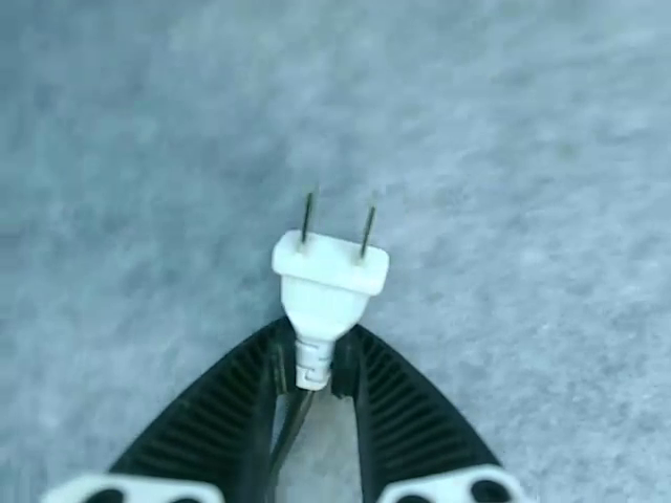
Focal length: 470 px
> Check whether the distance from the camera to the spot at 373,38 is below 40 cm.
yes
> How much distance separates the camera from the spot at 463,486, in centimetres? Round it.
7
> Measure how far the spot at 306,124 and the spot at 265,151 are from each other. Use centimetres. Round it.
2
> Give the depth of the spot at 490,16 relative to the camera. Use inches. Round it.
7
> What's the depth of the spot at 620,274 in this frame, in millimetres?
153
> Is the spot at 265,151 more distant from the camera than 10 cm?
yes
